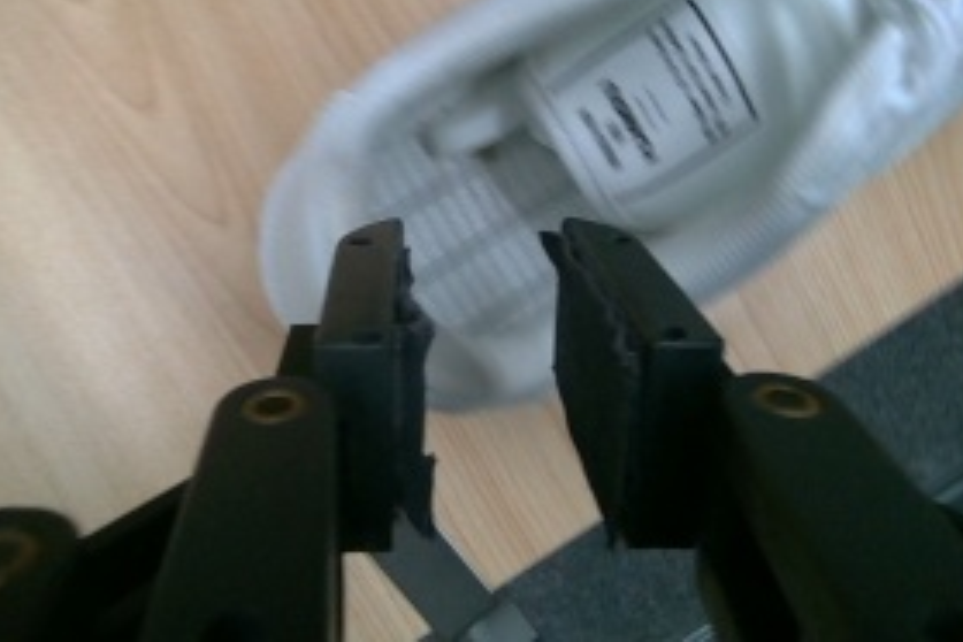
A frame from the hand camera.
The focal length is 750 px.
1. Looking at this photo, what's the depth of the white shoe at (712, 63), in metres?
0.180 m
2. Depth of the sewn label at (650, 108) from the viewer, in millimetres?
184 mm
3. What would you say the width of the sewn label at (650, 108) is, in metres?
0.043 m
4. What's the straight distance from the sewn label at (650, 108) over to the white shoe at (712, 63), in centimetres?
1.8 cm
